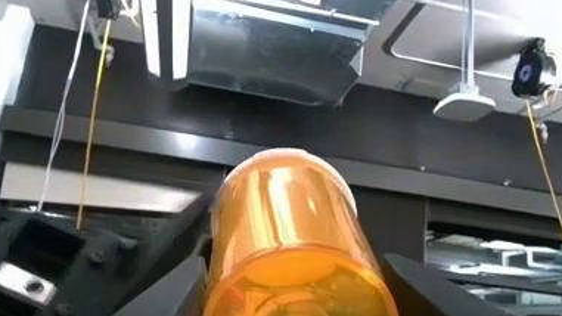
What's the z-distance of the point at (511, 228) from the camera? A rough figure will do.
=> 3.6 metres.
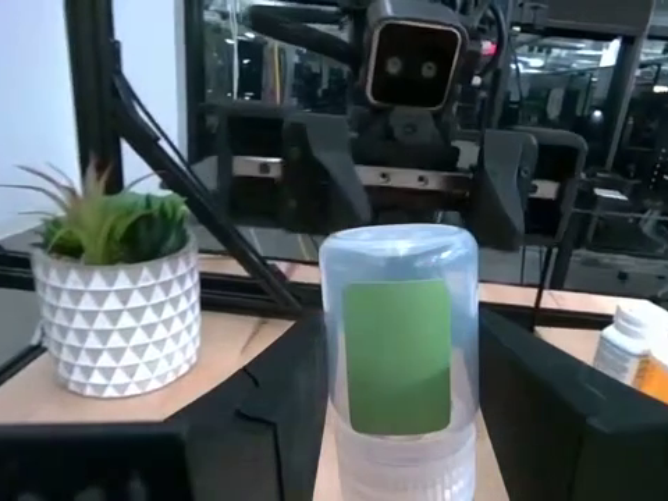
What's the z-distance of the point at (227, 64) from the camera? A rough figure will do.
=> 3.2 metres.
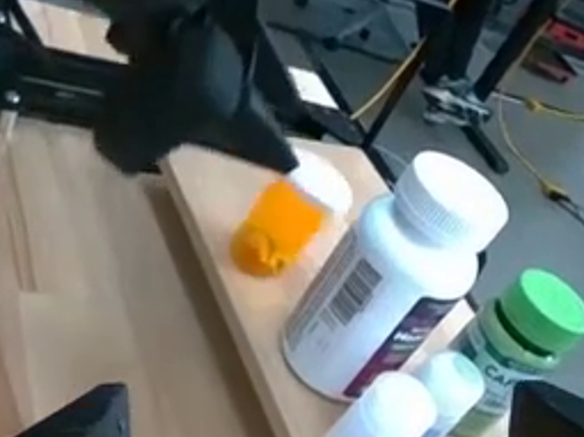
What's the z-distance of the point at (360, 225) from the camera? A rough figure will do.
=> 0.4 metres.
